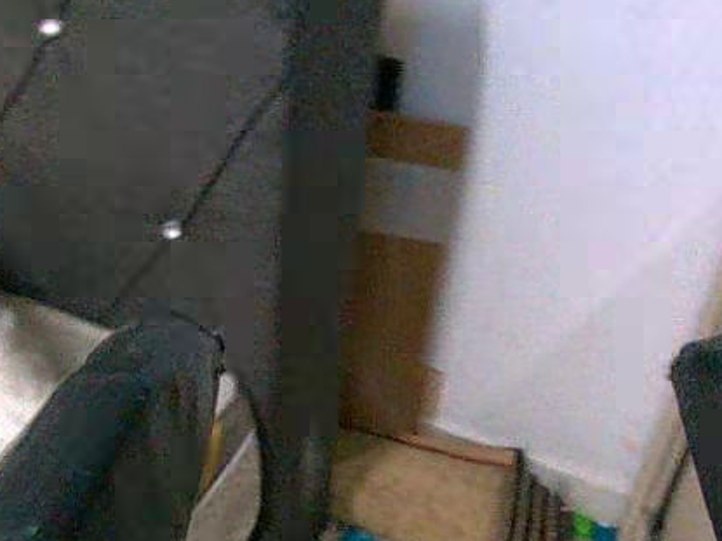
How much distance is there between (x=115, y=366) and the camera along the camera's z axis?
0.257 feet

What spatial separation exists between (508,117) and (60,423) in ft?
3.152

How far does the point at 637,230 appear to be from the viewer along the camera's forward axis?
96.2cm

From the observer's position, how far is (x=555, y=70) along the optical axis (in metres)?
0.930

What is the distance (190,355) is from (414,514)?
104.7cm

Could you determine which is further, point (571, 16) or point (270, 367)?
point (571, 16)

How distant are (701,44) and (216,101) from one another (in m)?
0.587

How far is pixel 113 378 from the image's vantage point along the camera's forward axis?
75 millimetres

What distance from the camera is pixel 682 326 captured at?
38.78 inches

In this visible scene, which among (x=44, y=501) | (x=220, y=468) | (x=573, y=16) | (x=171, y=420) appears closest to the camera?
(x=44, y=501)

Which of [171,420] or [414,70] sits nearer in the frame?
[171,420]

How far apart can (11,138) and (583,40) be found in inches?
27.04

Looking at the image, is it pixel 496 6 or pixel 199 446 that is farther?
pixel 496 6

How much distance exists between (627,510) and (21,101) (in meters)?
1.016

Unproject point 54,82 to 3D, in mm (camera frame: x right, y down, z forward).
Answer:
(-310, -189, 750)

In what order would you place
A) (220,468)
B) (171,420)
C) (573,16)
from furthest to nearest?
(573,16), (220,468), (171,420)

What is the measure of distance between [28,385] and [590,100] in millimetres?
738

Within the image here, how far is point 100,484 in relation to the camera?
2.47 inches

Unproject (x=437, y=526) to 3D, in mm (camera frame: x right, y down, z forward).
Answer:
(117, 391, 1059)

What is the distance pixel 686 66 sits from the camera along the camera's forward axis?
0.875 meters

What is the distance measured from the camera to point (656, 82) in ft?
2.929

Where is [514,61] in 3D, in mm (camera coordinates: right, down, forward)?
(202, -273, 946)

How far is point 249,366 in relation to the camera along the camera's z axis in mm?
789
